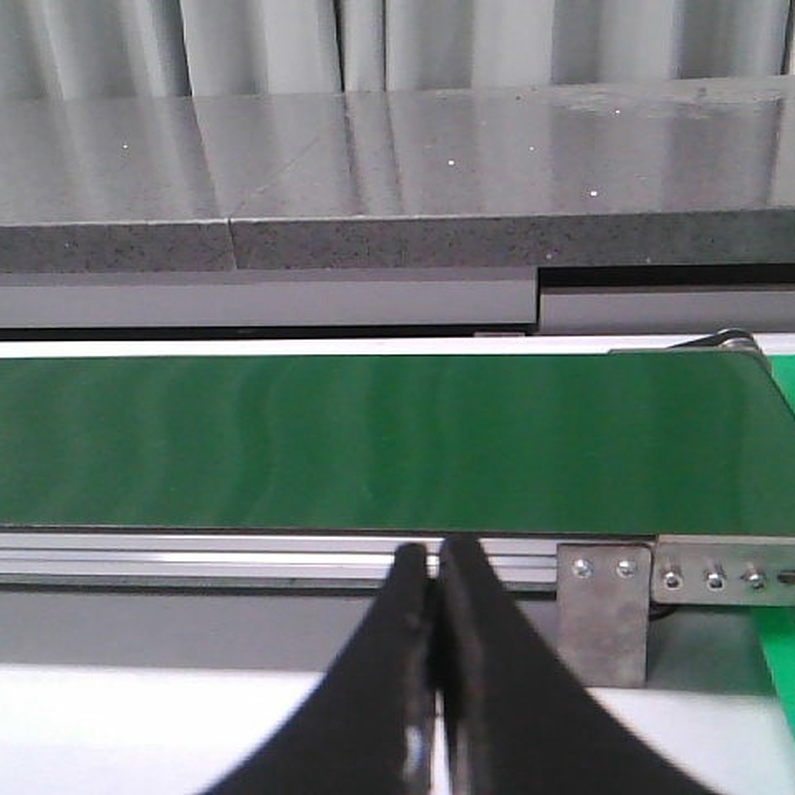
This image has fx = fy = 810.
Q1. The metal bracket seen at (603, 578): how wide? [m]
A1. Something like 0.033 m.

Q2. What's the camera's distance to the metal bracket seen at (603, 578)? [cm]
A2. Approximately 30.3 cm.

